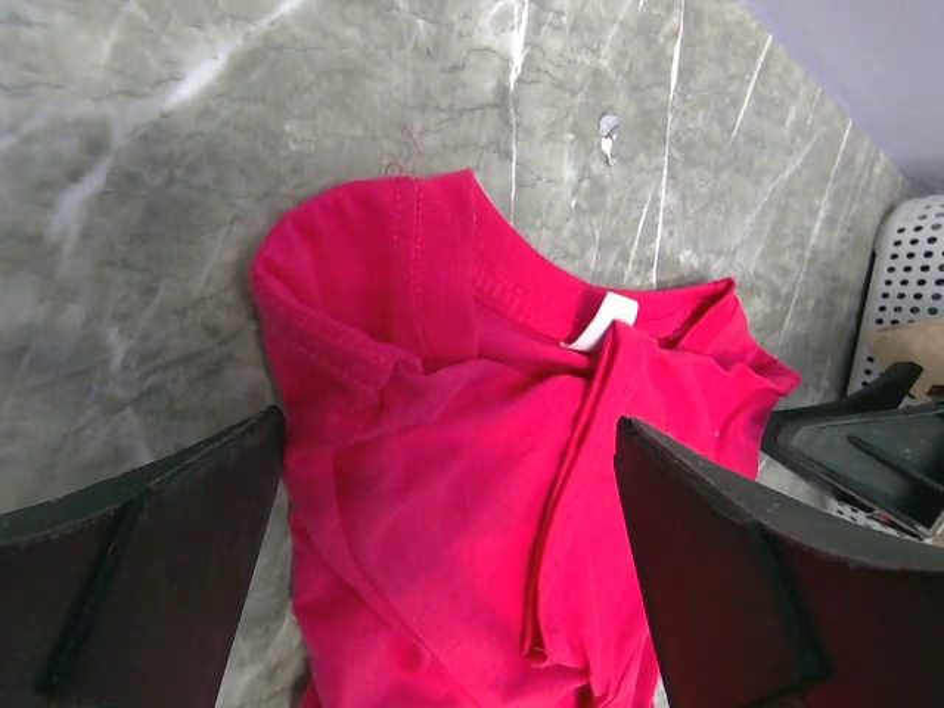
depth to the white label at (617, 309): 9.0 inches
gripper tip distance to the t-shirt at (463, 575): 3.2 inches
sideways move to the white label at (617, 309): 2.5 inches to the right
